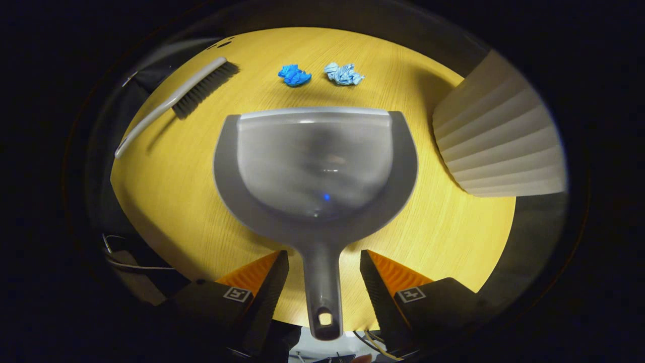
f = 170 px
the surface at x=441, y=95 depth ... 8 inches.
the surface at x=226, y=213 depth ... 6 inches.
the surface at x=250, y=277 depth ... 4 inches.
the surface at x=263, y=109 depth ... 7 inches.
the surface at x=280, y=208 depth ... 6 inches.
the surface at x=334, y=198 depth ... 7 inches.
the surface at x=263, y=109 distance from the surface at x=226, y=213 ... 6 inches.
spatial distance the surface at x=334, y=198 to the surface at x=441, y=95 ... 13 inches.
